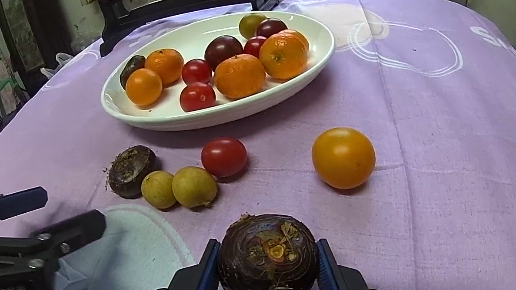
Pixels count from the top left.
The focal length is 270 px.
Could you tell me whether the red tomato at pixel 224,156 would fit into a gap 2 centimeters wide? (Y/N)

N

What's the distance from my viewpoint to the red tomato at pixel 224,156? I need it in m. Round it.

0.17 meters

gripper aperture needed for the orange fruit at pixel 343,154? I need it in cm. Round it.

4 centimeters

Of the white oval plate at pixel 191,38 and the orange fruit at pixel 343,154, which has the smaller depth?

The orange fruit

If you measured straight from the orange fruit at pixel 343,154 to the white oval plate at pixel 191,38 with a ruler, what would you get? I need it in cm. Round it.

30 centimeters

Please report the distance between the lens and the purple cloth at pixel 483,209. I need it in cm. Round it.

13 centimeters

